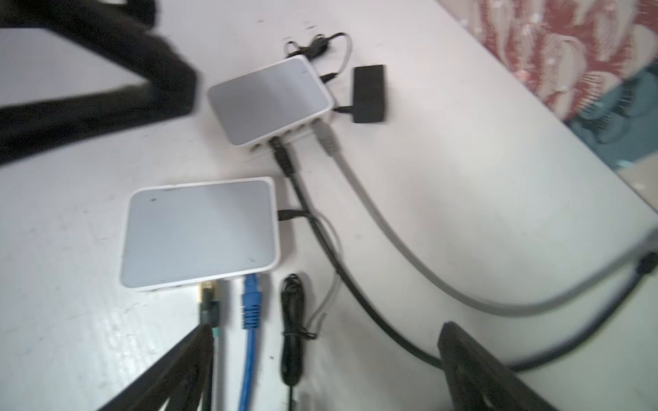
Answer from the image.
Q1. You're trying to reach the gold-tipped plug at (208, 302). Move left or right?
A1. Left.

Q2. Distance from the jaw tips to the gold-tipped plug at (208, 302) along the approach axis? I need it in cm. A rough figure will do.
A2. 5 cm.

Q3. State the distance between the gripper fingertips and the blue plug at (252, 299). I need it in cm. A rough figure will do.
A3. 9 cm.

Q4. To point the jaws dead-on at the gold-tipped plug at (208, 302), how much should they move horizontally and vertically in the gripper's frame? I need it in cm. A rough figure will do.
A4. 8 cm to the left, 4 cm down.

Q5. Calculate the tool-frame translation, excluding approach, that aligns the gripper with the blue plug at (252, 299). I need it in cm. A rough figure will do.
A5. 5 cm to the left, 4 cm down.

